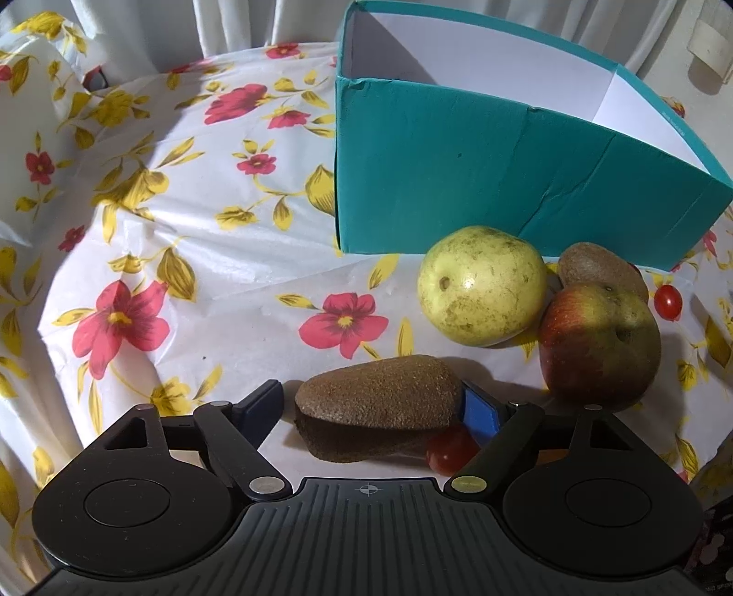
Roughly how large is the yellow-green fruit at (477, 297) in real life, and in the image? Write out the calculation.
Actual span ~ 5.5 cm
Opposite edges: (459, 343), (503, 232)
Span in pixels = sqrt((503 - 459)**2 + (343 - 232)**2) = 119 px
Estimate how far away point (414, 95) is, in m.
0.114
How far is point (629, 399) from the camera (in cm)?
12.1
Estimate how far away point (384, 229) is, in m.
0.185
